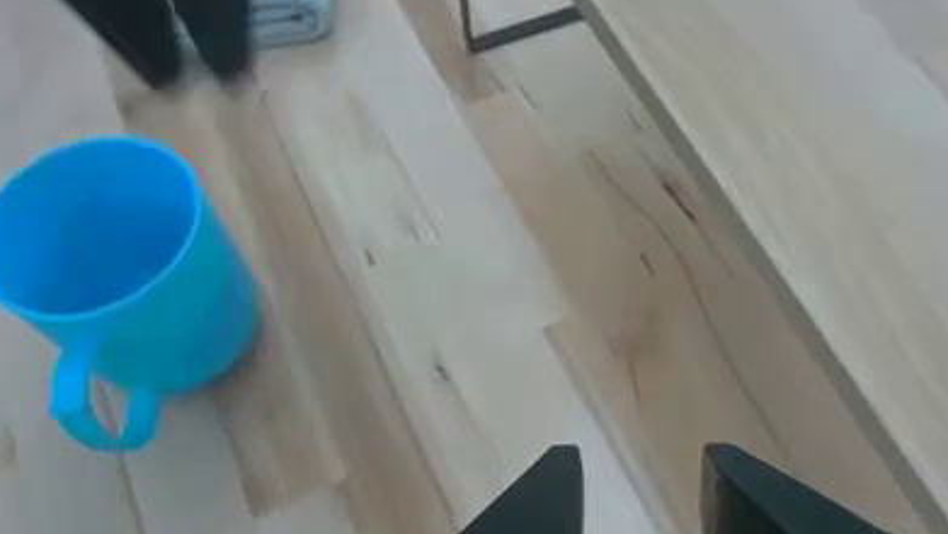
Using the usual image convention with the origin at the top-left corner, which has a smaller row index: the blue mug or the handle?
The blue mug

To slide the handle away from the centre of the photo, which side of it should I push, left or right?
Right

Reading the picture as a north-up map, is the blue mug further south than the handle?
No

